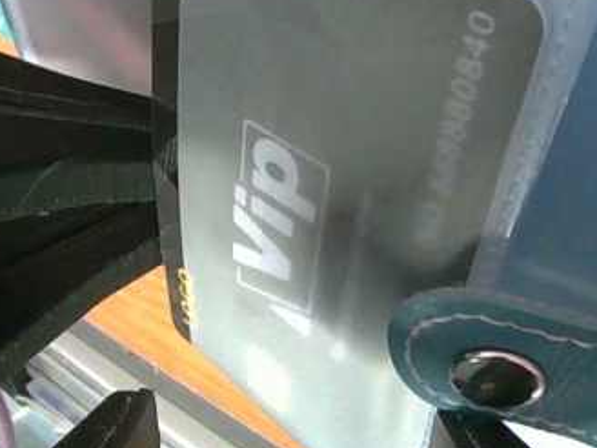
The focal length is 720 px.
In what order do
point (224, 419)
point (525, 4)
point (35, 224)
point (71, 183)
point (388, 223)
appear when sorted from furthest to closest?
point (224, 419)
point (35, 224)
point (71, 183)
point (388, 223)
point (525, 4)

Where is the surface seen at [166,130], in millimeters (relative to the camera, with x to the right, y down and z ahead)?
(-20, -14, 107)

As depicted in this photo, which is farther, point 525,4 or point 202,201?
point 202,201

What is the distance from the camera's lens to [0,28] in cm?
18.1

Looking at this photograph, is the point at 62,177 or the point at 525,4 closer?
the point at 525,4

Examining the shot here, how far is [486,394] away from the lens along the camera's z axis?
7.7 cm

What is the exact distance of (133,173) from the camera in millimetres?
110

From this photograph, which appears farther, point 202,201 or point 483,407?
point 202,201

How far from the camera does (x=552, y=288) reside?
0.253ft

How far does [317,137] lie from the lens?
0.085m

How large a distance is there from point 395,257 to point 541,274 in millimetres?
16

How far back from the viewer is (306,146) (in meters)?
0.087

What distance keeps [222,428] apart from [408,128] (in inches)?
7.96

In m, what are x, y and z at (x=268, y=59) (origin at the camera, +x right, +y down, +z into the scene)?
(-0.004, -0.020, 0.086)

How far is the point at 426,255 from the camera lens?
8.0 centimetres

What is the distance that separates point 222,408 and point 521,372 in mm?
175

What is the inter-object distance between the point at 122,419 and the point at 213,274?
36 mm

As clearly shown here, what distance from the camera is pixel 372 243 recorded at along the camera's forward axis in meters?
0.086

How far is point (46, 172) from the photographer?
9.7 centimetres

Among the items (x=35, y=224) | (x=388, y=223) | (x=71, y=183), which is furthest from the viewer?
(x=35, y=224)

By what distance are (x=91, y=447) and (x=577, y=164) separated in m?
0.057

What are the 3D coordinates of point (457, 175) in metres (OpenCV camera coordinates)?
(0.016, -0.005, 0.072)

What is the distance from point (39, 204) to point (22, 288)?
0.032 meters
